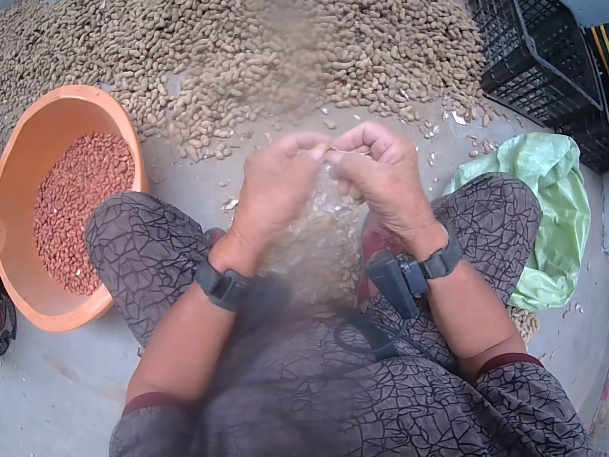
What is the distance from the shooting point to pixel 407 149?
254mm

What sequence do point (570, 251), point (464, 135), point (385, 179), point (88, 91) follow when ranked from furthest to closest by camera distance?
point (464, 135) > point (570, 251) > point (88, 91) > point (385, 179)

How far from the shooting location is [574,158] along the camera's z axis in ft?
1.469

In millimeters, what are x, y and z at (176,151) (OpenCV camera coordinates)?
(-300, -179, 640)

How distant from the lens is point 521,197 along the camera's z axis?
0.285 meters

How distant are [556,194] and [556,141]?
14.2 cm

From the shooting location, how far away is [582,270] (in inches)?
27.48

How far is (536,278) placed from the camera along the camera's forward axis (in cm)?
51.0

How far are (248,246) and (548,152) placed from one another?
62.0 cm

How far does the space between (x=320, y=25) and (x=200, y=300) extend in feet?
2.105

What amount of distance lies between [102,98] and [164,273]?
43.5 cm

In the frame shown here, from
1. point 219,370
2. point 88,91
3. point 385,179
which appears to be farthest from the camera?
point 88,91

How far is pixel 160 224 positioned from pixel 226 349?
142 millimetres

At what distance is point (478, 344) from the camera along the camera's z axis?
0.905 feet

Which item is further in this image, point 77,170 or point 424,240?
point 77,170

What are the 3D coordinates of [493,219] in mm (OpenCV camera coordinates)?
(220, -11, 300)

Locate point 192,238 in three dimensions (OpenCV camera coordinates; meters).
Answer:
(-0.125, 0.011, 0.319)

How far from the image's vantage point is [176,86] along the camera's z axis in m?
0.661

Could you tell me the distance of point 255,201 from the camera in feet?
0.820

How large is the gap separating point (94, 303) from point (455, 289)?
543 millimetres

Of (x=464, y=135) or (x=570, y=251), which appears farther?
(x=464, y=135)

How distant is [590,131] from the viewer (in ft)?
1.839

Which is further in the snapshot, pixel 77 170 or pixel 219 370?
pixel 77 170
